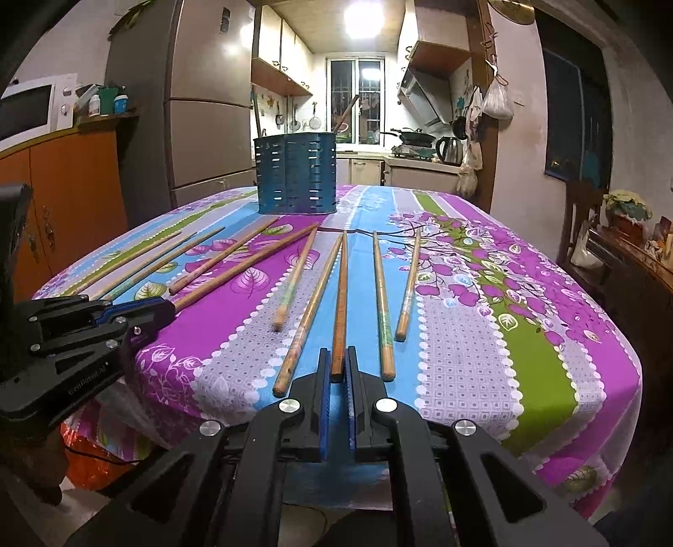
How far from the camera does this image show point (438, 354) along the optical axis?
13.7 cm

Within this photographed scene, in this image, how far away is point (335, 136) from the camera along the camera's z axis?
0.369 meters

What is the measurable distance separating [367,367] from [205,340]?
0.101m

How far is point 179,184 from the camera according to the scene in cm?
76.8

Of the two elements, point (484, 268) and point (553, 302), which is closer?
point (553, 302)

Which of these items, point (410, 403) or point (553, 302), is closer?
point (410, 403)

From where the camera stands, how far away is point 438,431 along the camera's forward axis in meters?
0.067

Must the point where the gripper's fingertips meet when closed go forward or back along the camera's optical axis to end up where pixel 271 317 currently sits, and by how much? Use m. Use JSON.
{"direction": "forward", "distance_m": 0.043}

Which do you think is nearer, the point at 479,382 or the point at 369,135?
the point at 479,382

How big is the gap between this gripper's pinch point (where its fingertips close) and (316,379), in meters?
0.032

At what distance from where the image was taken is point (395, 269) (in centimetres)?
23.5

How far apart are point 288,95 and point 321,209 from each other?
3.286 metres

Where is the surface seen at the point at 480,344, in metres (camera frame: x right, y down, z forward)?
(0.091, 0.036, 0.141)

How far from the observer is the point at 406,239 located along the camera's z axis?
30.7 cm

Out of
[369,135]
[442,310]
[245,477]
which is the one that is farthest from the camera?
[369,135]

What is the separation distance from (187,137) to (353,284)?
947mm

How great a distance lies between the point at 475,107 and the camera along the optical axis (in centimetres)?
101.3

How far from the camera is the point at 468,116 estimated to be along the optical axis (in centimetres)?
108.0

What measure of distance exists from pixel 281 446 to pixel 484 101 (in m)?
1.528

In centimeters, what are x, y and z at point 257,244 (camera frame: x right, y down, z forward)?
(-9.2, -5.0, 29.3)

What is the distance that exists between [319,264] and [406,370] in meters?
0.144

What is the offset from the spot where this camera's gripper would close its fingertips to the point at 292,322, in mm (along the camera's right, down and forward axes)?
(-29, -14, 37)

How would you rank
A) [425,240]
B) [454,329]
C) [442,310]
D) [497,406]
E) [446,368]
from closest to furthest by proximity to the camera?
1. [497,406]
2. [446,368]
3. [454,329]
4. [442,310]
5. [425,240]

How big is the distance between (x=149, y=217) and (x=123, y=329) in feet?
3.338

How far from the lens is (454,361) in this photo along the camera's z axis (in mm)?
131

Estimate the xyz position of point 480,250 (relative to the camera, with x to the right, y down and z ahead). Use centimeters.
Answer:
(17.8, -4.5, 28.0)

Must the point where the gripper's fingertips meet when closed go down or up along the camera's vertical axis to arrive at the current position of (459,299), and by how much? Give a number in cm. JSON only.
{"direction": "up", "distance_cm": 2.6}
